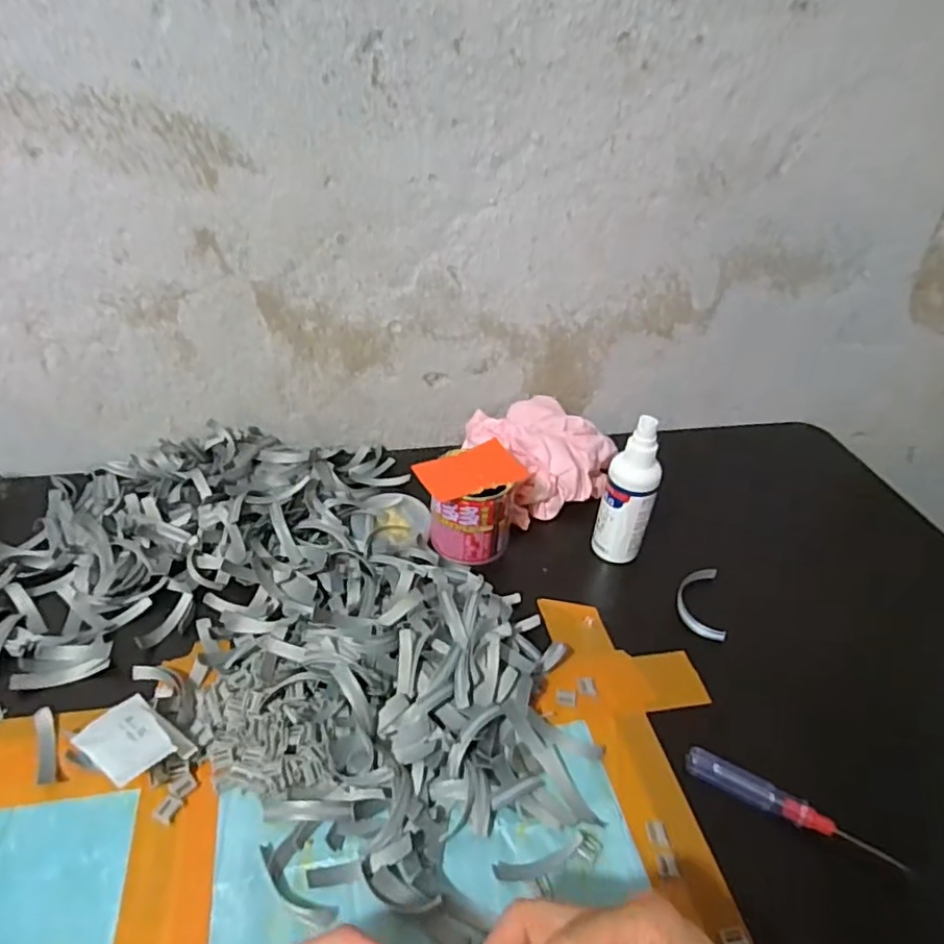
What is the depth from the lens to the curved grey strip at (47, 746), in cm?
37.3
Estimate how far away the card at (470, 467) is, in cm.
50.0
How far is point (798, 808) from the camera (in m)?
0.36
